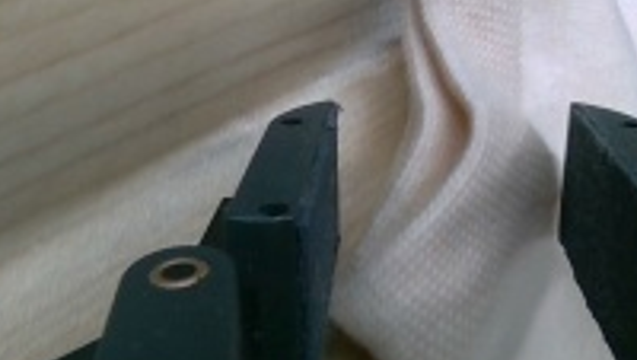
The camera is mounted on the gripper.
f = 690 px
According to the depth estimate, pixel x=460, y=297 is 0.09 m from the camera.
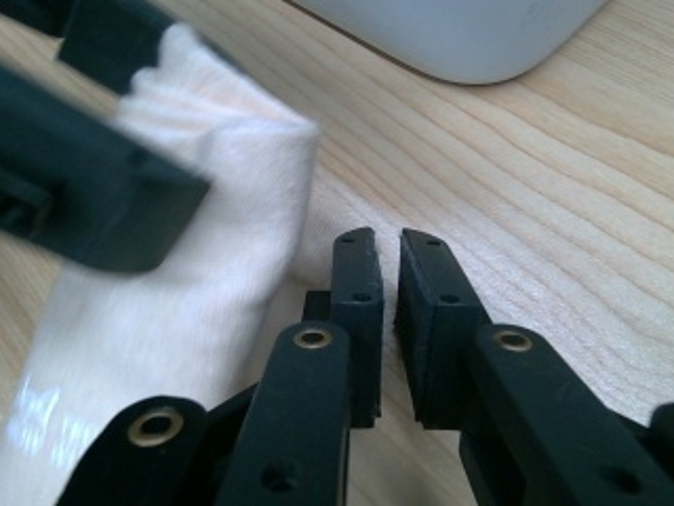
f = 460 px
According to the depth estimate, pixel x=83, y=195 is 0.07 m from the camera.
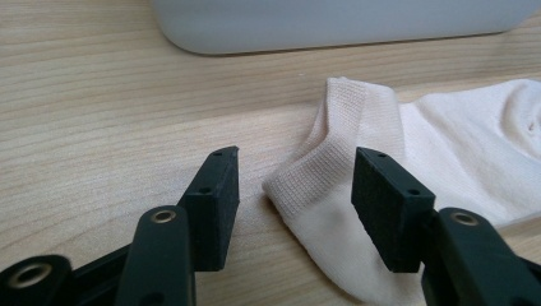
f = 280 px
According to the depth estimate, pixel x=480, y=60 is 0.21 m from the camera.
